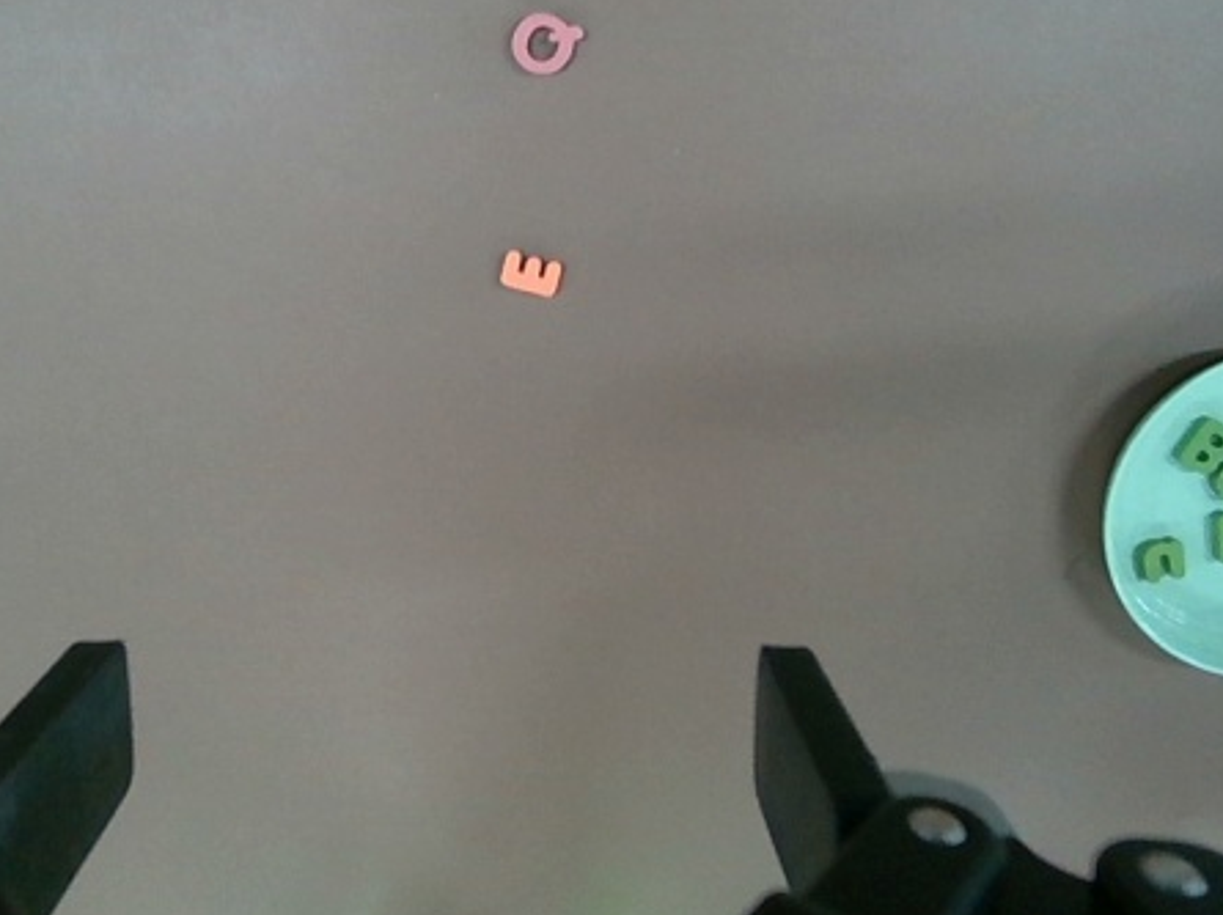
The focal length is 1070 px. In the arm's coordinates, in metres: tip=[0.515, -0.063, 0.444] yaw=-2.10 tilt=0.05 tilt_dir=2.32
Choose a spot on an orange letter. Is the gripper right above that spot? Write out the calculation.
Orange letter: pixel (534, 273)
Where the gripper would land: (503, 304)
Offset right in the image ≈ 0.018 m
Offset up in the image ≈ 0.019 m
Image right, in the arm's axes = (cos(yaw), sin(yaw)) = (cos(-2.10), sin(-2.10)) = (-0.505, -0.863)
Image up, in the arm's axes = (-sin(yaw), cos(yaw)) = (0.863, -0.505)
Move = offset right × image right + offset up × image up = 0.018 × (-0.505, -0.863) + 0.019 × (0.863, -0.505) = (0.007, -0.025) m
New position = tip + move = (0.515, -0.063) + (0.007, -0.025) = (0.522, -0.088) m
Length of the move = √(0.007² + (-0.025)²) = 0.026 m
Lined up (within 0.02 m)? 0.026 ≥ 0.02, so no
